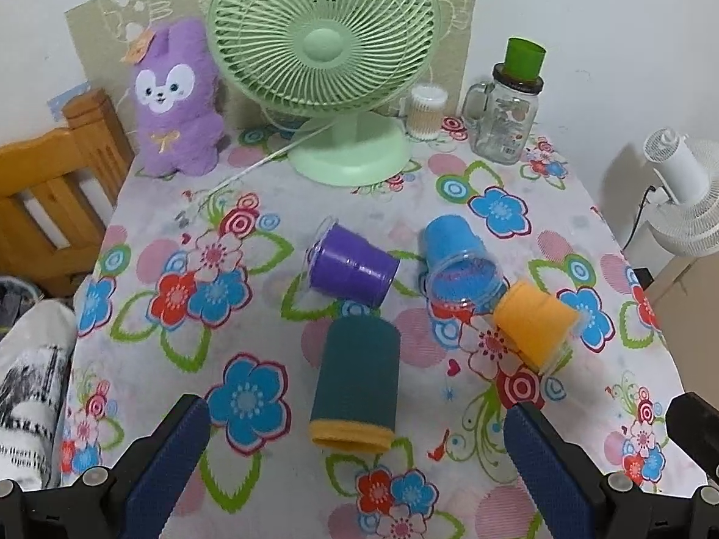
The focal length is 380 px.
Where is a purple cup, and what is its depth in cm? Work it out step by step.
Pixel: (345, 267)
Opposite edges: (311, 247), (388, 289)
Size in the image = √((388 − 311)² + (289 − 247)²) = 88 px
Real size ≈ 8.1 cm
Depth = focal length × real size ÷ size in the image = 380 × 8.1 ÷ 88 = 35.0 cm
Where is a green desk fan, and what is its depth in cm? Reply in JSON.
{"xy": [325, 19], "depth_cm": 25.4}
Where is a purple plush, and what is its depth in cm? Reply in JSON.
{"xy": [179, 124], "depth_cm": 42.7}
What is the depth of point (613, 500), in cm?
5.8
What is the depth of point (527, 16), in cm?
42.9
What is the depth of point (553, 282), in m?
0.401
